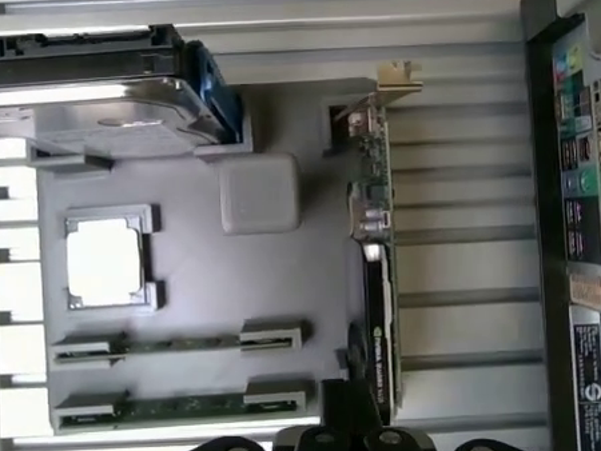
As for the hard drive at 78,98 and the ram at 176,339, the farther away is the ram.
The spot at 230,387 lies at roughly 0.33 m from the camera.
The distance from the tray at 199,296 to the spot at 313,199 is 0.09 m.
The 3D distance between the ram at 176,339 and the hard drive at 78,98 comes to 0.19 m.
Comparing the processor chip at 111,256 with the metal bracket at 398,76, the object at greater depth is the processor chip.
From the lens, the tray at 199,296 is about 0.33 m away.
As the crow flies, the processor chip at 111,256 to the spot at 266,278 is 0.09 m.
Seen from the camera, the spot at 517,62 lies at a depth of 0.33 m.
